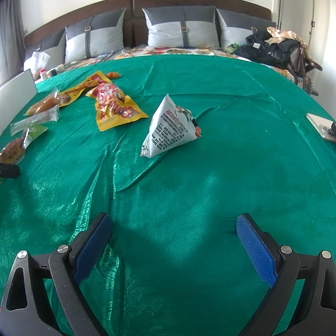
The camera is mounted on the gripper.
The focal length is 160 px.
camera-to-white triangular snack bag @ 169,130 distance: 142 millimetres
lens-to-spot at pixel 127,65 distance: 398 millimetres
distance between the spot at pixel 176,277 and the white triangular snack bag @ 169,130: 117 millimetres
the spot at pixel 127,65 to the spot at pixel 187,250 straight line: 481 millimetres
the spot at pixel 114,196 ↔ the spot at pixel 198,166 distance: 78 millimetres
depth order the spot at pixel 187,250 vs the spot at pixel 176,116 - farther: the spot at pixel 176,116
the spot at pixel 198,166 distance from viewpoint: 146 millimetres
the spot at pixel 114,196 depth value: 129 millimetres
